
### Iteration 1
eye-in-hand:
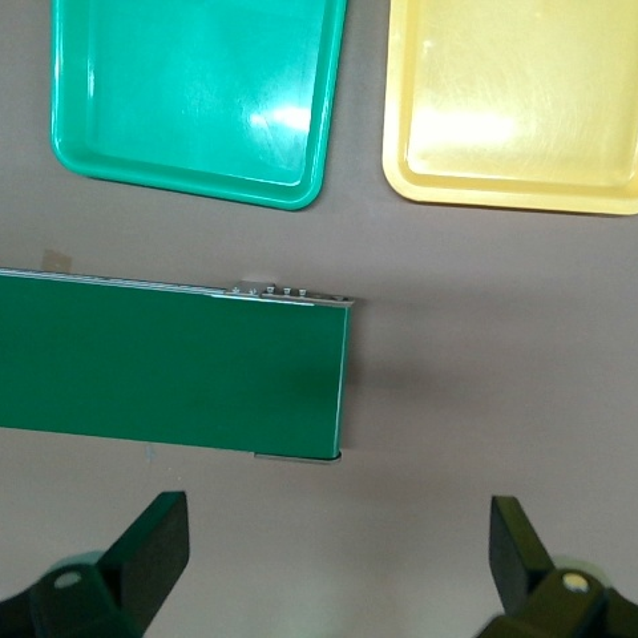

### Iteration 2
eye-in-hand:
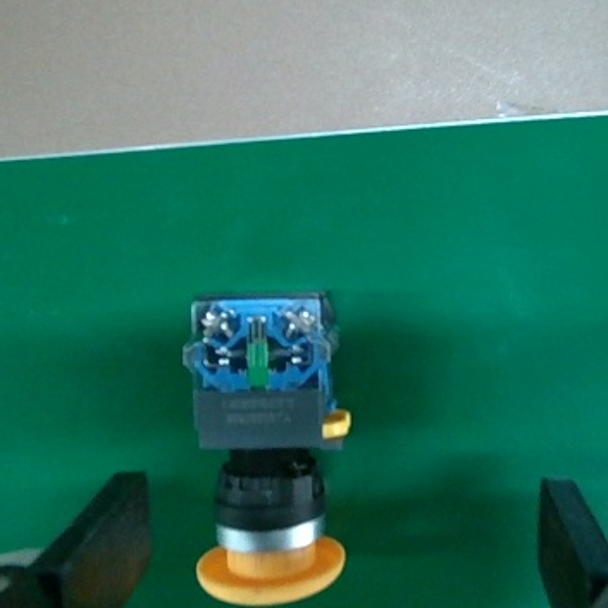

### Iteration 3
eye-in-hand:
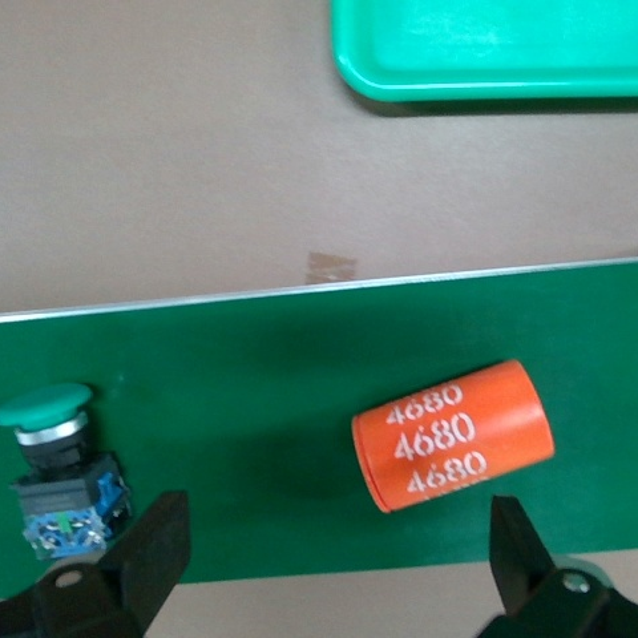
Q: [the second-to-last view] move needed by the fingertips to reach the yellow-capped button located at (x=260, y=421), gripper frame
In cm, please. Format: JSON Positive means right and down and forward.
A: {"right_cm": -2.2, "down_cm": -1.7, "forward_cm": 0.5}
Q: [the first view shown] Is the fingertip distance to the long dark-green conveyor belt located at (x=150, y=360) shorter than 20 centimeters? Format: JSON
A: {"value": false}
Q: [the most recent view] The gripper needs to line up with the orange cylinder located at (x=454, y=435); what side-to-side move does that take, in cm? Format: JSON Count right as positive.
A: {"right_cm": 4.4}
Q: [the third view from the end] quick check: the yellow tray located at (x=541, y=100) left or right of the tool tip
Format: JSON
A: {"value": "right"}
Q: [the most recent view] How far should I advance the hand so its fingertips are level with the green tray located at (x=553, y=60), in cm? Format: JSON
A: {"value_cm": 14.8}
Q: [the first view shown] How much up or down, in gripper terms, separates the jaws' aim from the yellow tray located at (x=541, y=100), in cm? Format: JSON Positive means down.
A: {"down_cm": -22.7}
